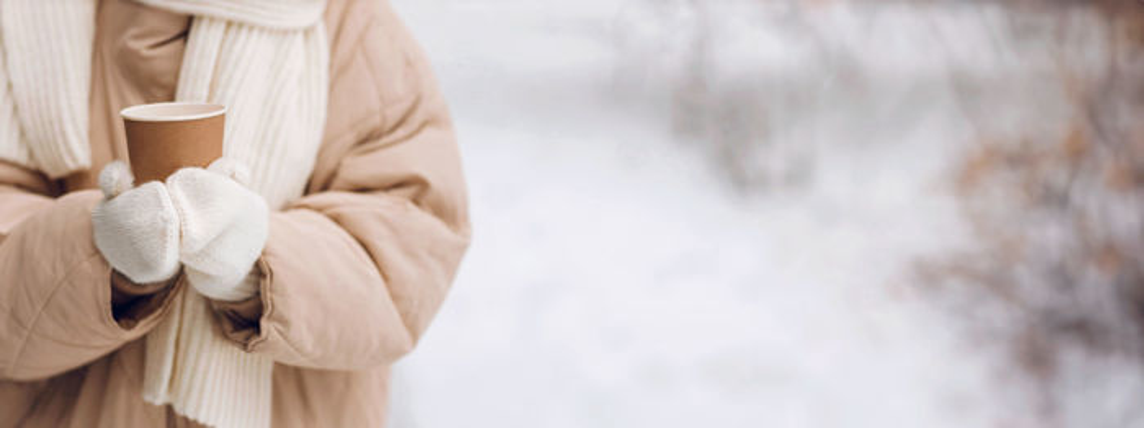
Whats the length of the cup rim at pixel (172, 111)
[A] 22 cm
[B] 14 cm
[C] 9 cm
C

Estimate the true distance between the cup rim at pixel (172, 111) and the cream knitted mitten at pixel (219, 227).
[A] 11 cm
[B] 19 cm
A

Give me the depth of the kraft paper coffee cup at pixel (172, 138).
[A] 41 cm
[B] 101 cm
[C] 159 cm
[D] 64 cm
B

